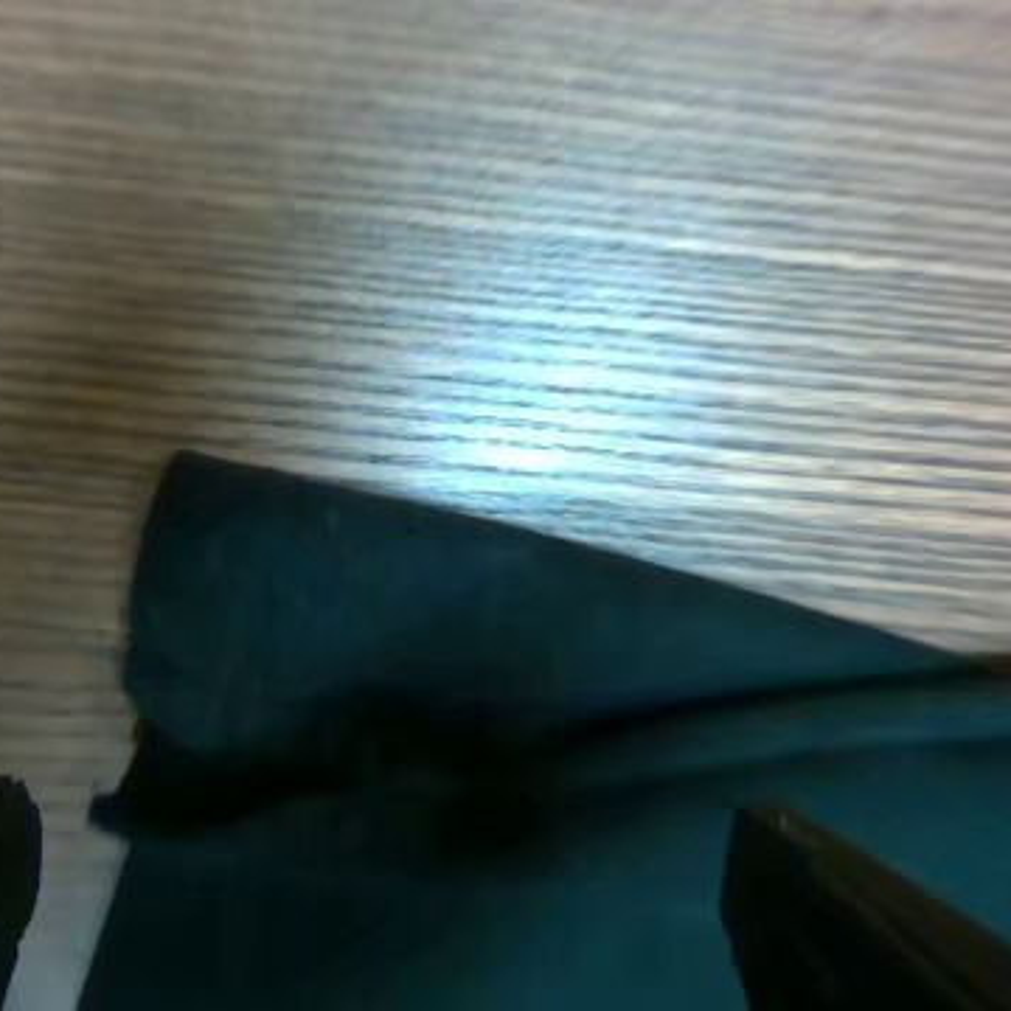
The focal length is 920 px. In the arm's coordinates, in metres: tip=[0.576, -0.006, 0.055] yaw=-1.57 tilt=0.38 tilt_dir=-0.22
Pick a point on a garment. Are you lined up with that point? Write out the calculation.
Garment: at (476, 714)
Spot straight below the gripper: (353, 689)
Error right in the picture ≈ 0.020 m
Error up in the picture ≈ -0.005 m
Picture right, in the arm's axes = (cos(yaw), sin(yaw)) = (cos(-1.57), sin(-1.57)) = (0.001, -1.000)
Picture up, in the arm's axes = (-sin(yaw), cos(yaw)) = (1.000, 0.001)
Move = error right · picture right + error up · picture up = 0.020 · (0.001, -1.000) + (-0.005) · (1.000, 0.001) = (-0.005, -0.020) m
Goal = tip + move = (0.576, -0.006) + (-0.005, -0.020) = (0.571, -0.026) m
Distance to move = √((-0.005)² + (-0.020)²) = 0.021 m
Lined up (within 0.02 m)? 0.021 ≥ 0.02, so no
